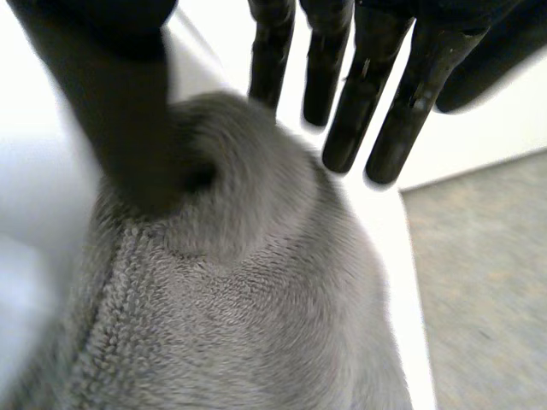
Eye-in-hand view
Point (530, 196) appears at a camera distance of 66 cm.
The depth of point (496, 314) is 58 cm.
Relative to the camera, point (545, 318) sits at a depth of 54 cm.
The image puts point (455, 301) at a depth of 63 cm.
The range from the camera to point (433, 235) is 73 cm.
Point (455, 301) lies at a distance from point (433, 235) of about 15 cm.
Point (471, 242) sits 68 cm from the camera.
